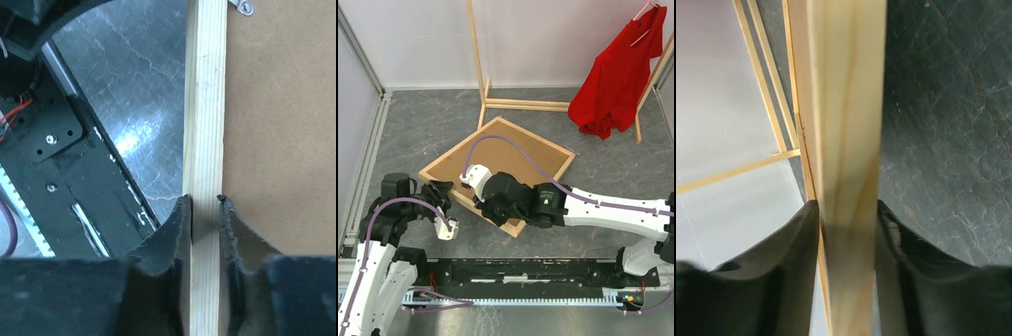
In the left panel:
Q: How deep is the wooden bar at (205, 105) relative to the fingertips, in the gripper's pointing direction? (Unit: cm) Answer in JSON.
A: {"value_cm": 4.2}
